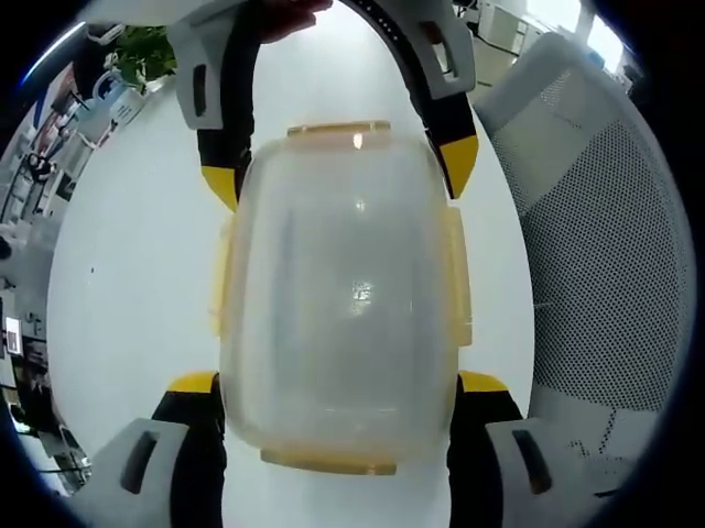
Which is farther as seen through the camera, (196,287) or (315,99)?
(315,99)

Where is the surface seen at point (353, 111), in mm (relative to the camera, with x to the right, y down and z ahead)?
(7, -171, 218)

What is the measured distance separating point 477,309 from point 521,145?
0.624 feet

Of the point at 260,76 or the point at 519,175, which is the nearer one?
the point at 519,175

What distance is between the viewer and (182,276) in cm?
18.8

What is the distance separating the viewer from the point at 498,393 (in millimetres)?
70

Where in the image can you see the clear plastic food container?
(342,297)

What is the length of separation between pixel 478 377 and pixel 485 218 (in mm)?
139

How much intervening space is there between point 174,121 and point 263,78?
0.621 ft

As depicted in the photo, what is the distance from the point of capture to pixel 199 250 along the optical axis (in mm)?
193

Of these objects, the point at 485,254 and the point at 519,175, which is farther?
the point at 519,175

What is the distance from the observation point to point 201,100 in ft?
0.230

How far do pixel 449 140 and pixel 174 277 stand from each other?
0.252 m

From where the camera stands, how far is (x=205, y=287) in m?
0.182

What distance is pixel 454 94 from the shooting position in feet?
0.221

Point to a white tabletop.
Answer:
(132,275)

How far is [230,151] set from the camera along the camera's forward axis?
97 mm

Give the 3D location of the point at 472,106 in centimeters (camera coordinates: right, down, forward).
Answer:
(15.8, -20.2, 21.0)

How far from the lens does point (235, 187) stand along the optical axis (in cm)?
11.5
